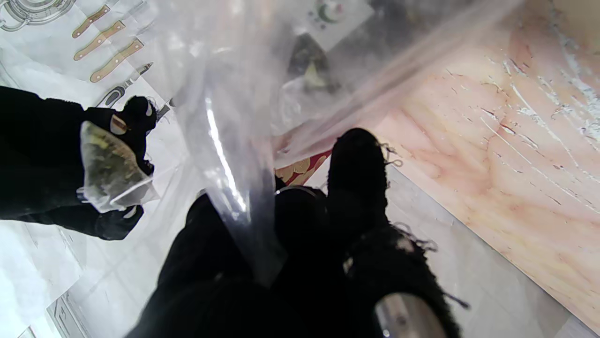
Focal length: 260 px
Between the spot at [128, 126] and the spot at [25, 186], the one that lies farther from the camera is the spot at [128, 126].
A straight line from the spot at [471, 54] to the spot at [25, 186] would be 29.5 centimetres long.
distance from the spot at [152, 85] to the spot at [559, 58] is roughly 67.9 centimetres
